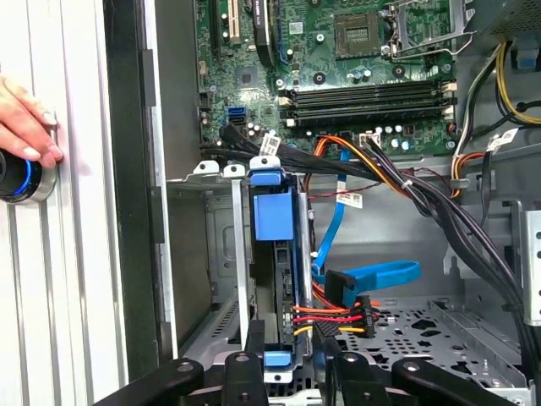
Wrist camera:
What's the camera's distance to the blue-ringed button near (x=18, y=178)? Estimated at 339mm.
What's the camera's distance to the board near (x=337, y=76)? Estimated at 324mm.
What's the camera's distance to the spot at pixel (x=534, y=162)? Estimated at 213mm.
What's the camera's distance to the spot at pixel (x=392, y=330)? Estimated at 281mm.
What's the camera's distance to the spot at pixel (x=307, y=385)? Estimated at 197mm.
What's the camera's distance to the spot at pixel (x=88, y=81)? Estimated at 370mm.
